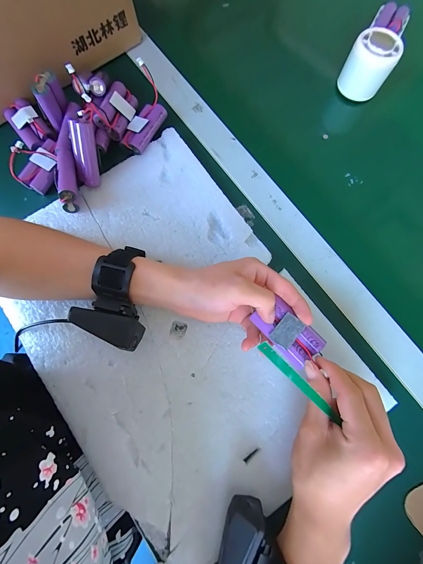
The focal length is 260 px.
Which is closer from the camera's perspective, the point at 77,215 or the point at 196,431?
the point at 196,431

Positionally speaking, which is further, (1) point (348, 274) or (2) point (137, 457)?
(1) point (348, 274)

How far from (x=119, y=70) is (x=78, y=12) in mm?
83

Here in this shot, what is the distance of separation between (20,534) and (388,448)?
0.251 metres

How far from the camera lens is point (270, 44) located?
2.629 feet

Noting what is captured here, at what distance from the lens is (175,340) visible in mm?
287

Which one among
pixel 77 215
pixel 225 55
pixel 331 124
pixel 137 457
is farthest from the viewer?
pixel 225 55

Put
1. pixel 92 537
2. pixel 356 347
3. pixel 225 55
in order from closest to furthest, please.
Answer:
1. pixel 92 537
2. pixel 356 347
3. pixel 225 55

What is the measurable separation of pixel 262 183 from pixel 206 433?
0.961ft

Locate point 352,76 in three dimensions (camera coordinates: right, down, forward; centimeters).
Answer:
(18.3, -26.7, 34.3)

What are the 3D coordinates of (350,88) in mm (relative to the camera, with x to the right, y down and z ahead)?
(186, -259, 354)

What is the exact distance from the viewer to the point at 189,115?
0.360 metres

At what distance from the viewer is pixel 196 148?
356mm

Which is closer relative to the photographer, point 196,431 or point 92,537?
point 92,537

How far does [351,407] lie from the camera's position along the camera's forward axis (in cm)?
19.8

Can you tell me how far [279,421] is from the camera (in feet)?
0.872

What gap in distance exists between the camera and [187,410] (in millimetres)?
270

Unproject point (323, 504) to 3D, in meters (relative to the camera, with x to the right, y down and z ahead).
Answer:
(0.083, 0.165, 0.196)

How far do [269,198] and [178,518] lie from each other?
1.159 ft

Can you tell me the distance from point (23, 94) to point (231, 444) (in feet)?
1.562

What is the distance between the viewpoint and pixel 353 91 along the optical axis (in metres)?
0.354

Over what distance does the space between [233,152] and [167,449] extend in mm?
354

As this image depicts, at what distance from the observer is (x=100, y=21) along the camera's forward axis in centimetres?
32.2
